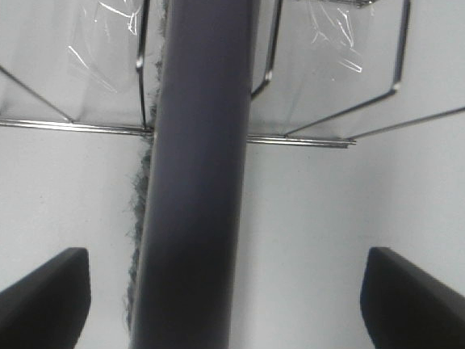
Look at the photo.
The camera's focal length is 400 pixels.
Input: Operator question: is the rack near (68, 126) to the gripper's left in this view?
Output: yes
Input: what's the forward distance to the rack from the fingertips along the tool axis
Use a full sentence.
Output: Along the gripper's pointing direction, the rack lies ahead of the fingertips by 10.3 cm.
